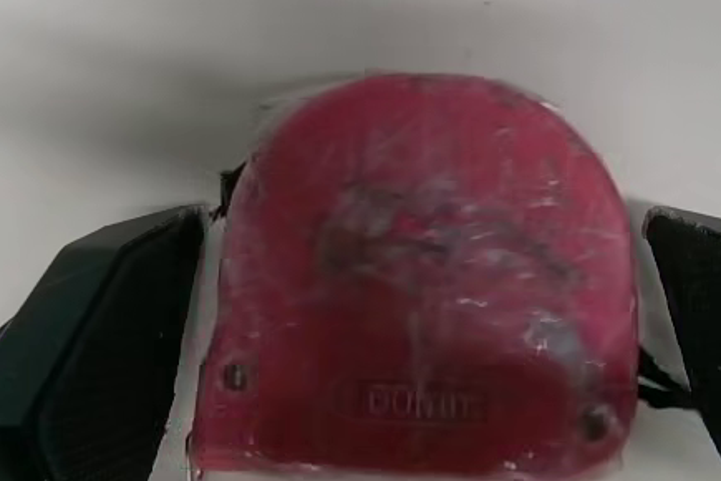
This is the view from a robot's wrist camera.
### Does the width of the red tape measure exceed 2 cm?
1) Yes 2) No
1)

